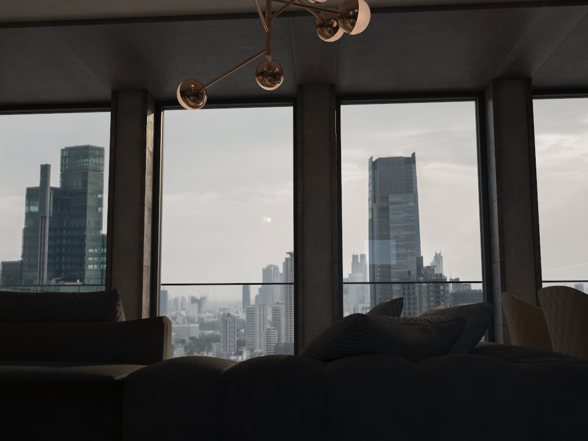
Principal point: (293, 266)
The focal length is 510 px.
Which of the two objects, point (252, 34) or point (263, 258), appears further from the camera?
point (263, 258)

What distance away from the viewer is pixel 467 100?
5275mm

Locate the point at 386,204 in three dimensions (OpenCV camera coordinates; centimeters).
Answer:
(95, -64, 522)

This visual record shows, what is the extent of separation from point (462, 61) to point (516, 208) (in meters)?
1.47

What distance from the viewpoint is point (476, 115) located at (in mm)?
5252

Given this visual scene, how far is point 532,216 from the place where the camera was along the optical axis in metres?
4.84

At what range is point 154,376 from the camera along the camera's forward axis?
105 cm

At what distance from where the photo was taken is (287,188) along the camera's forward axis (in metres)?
5.30

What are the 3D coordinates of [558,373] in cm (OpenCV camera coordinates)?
(53, 21, 102)

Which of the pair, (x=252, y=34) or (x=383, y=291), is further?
(x=383, y=291)

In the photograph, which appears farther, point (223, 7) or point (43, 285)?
point (43, 285)

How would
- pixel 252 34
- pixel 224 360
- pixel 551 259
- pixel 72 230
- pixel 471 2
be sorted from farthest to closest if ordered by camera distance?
1. pixel 72 230
2. pixel 551 259
3. pixel 252 34
4. pixel 471 2
5. pixel 224 360

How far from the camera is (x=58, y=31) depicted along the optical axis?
412 centimetres

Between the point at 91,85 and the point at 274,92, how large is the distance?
6.05 feet

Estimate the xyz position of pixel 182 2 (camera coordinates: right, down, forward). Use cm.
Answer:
(-84, -200, 383)

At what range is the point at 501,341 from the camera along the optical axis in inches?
188

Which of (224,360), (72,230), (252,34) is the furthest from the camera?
(72,230)

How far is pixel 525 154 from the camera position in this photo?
16.1ft

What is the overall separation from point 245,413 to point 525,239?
4.49 m

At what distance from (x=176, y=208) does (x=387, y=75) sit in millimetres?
2514

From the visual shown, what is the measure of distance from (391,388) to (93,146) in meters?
5.28

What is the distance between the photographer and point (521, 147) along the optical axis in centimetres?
492

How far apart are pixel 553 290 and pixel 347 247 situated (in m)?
2.85
